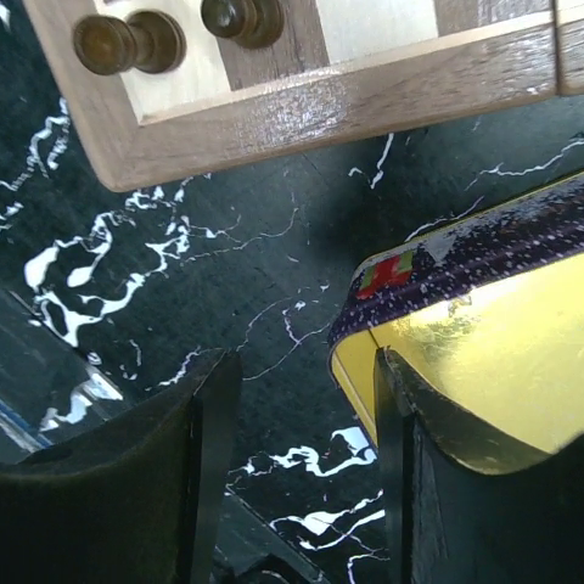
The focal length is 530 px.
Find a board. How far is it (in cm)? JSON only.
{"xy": [386, 66], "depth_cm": 14.2}
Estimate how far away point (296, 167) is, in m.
0.186
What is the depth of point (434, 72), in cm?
14.1
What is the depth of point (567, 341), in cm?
19.2
